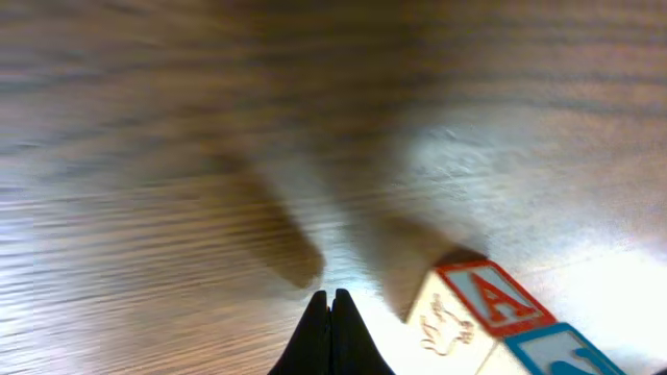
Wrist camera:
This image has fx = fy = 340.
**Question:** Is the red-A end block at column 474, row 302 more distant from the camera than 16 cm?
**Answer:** No.

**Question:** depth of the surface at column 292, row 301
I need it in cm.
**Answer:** 10.0 cm.

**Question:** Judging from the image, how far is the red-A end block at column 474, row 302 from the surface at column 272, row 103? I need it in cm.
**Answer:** 8.2 cm.

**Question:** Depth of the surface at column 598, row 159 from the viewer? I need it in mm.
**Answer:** 120 mm.

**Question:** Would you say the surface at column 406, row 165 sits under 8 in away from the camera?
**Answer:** Yes.

